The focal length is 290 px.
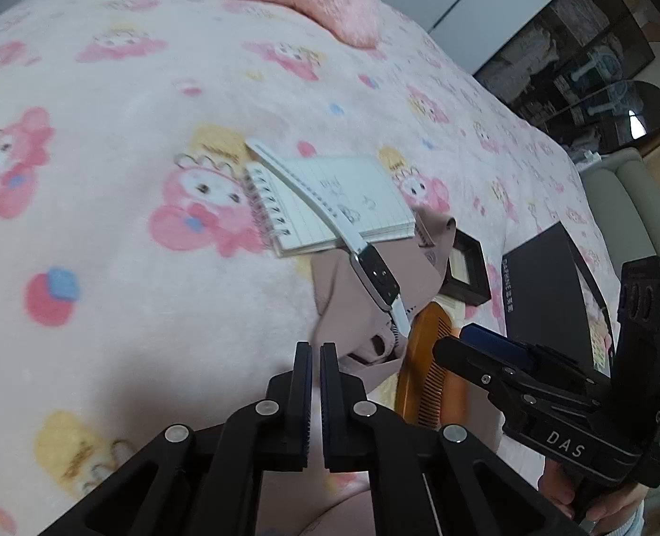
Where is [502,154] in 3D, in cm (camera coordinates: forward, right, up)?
(51.2, 37.5, 24.6)

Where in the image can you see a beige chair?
(635, 205)

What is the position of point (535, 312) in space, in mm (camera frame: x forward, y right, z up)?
(273, 241, -50)

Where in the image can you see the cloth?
(342,300)

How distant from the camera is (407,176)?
28.9 centimetres

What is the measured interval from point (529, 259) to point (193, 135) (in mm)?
389

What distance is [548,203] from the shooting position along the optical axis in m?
0.620

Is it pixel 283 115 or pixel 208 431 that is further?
pixel 283 115

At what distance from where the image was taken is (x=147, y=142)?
0.144m

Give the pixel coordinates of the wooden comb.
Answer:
(427,375)

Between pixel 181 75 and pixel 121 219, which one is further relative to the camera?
pixel 181 75

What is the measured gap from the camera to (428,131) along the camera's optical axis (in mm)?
356

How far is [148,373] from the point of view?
4.32 inches

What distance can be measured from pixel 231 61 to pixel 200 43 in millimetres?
47

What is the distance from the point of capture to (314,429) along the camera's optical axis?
14.0 centimetres

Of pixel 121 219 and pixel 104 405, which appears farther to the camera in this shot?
pixel 121 219

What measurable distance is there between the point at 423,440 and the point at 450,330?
0.603 ft

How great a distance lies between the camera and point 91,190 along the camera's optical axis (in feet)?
0.384

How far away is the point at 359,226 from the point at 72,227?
189 millimetres

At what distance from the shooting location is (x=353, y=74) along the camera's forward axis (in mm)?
314
